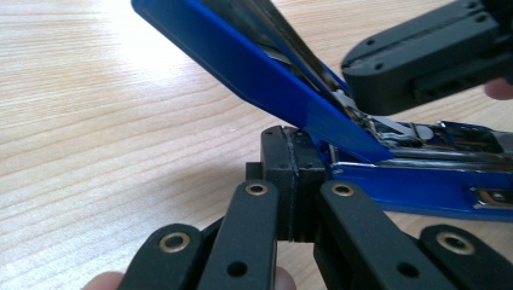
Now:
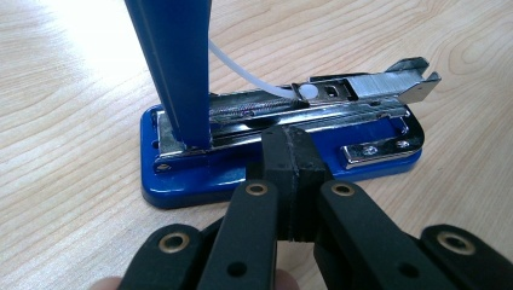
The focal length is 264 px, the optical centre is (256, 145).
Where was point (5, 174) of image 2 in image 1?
[196, 145]
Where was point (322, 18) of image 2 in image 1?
hidden
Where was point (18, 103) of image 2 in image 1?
[197, 86]
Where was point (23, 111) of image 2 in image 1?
[202, 94]
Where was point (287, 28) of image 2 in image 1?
hidden
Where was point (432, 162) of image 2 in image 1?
out of view
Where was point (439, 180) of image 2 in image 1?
out of view
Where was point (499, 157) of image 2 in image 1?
out of view
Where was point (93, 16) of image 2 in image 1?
hidden
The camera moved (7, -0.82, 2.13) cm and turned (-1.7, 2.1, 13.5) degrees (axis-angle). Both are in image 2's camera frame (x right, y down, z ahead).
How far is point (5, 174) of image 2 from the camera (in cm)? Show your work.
Match in image 1: (196, 145)
Lens distortion: small
Without the rotation = (196, 145) rotated by (1.7, -2.1, -13.5) degrees = (187, 152)
Parallax in x = 187 - 5 = 182 px
Pixels from centre = 187 - 256 = -69 px
Depth = (focal length * move right - pixels from centre * move ahead) / parallax = (264 * 7 - (-69) * 2.13) / 182 = (1848 - (-146.97)) / 182 = 1994.97 / 182 = 11.0 cm
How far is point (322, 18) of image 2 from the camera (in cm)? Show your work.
Match in image 1: hidden, so can't triangulate
Estimated depth ≈ 20.5 cm
